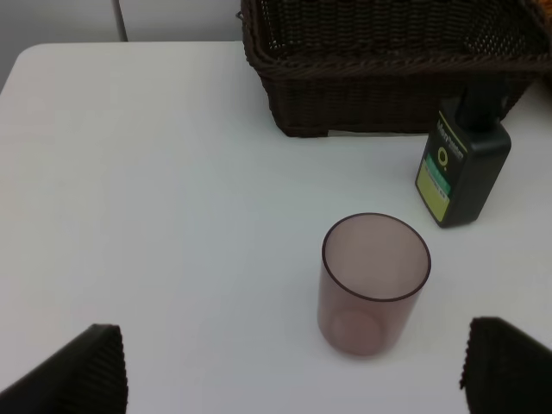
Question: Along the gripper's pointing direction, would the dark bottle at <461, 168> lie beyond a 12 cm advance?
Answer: yes

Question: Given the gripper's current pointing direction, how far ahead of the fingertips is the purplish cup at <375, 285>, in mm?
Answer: That'd be 240 mm.

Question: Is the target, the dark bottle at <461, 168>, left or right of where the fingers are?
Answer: I'm going with right.

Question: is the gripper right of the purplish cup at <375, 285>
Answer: no

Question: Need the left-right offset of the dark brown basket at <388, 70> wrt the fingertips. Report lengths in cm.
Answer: It comes to 9.2 cm right.

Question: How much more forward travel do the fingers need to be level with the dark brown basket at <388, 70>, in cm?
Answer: Close to 36.4 cm.

